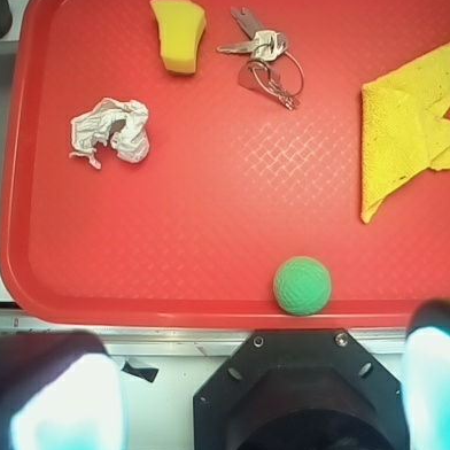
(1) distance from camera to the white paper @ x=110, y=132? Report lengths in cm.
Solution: Around 28.8 centimetres.
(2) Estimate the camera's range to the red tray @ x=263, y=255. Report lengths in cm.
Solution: Depth: 29.1 centimetres.
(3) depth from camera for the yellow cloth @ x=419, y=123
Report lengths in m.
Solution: I'd estimate 0.283 metres.
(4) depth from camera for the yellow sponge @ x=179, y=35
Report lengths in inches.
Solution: Depth: 11.1 inches.
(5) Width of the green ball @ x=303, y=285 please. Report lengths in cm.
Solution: Around 4.0 centimetres, I'd say.
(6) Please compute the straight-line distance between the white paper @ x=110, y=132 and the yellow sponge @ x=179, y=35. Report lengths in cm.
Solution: Just about 9.1 centimetres.
